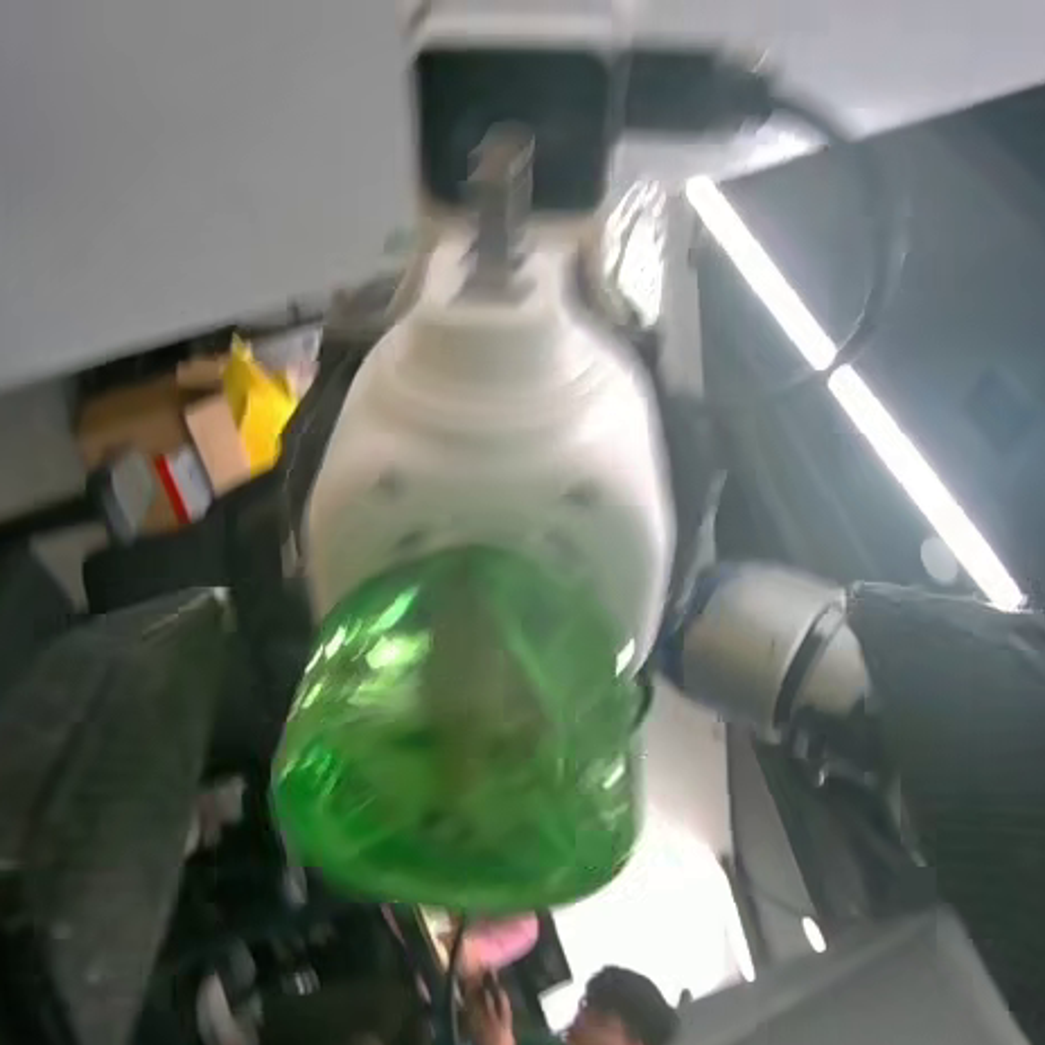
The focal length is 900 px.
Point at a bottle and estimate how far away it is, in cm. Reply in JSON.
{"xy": [457, 736], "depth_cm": 9.3}
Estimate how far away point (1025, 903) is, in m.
0.07
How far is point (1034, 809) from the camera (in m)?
0.07
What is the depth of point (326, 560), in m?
0.12
